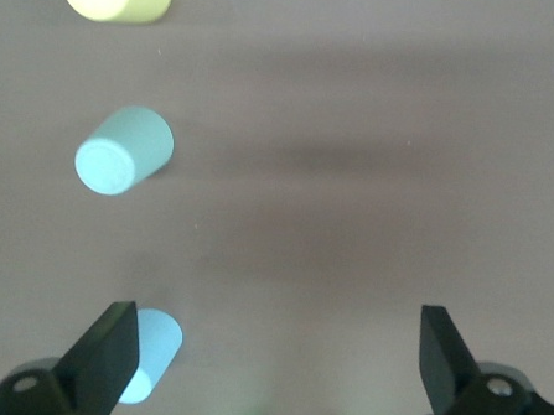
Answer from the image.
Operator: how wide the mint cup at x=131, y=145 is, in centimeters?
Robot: 6.4
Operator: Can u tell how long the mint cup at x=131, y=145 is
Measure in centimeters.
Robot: 10.2
